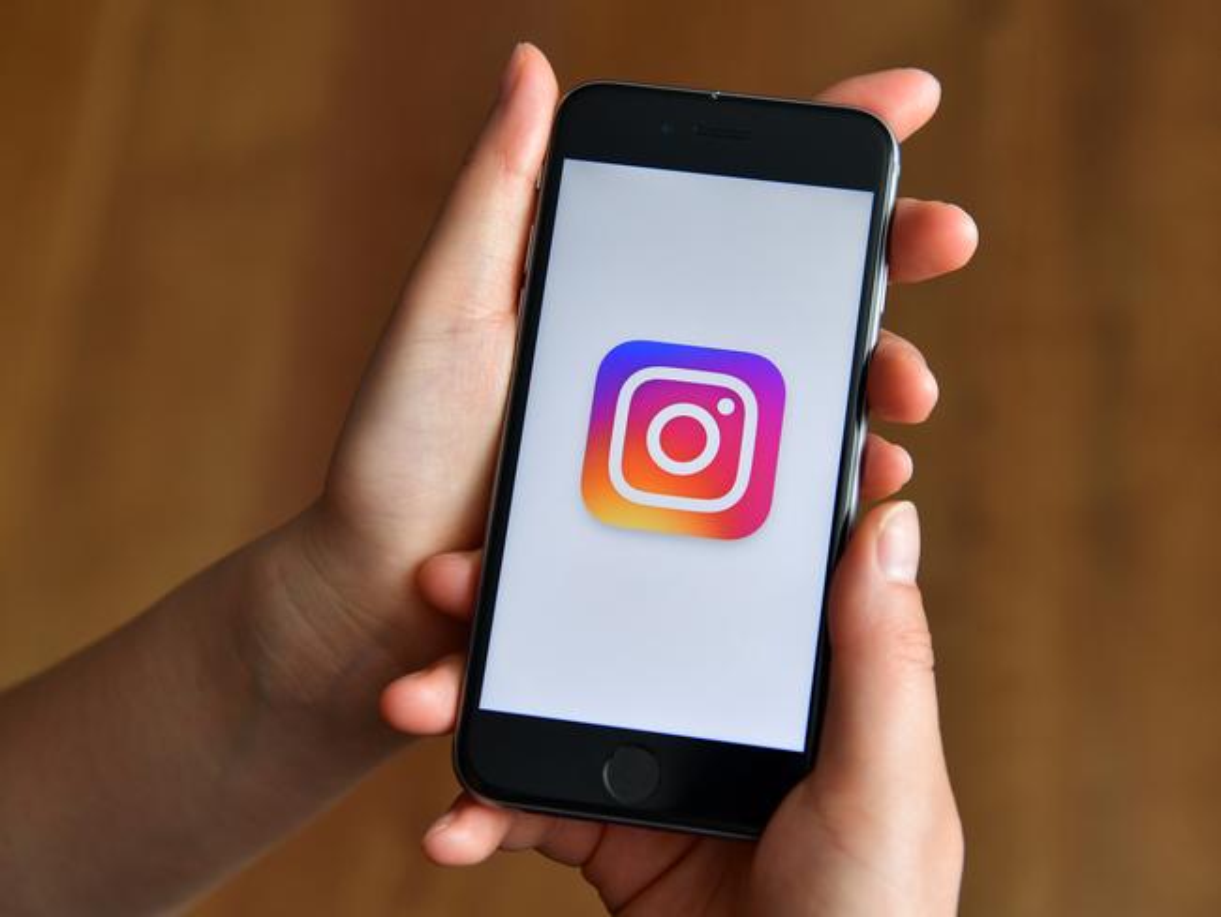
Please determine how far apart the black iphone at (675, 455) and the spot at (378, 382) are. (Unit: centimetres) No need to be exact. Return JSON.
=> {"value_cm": 6}
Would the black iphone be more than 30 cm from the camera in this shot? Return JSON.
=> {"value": true}
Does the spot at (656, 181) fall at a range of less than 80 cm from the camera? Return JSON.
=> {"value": true}
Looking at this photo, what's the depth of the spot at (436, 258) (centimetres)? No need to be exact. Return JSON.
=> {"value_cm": 47}
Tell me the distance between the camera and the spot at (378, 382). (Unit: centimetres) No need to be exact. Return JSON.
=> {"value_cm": 48}
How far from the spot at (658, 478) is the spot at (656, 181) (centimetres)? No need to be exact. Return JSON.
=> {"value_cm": 6}
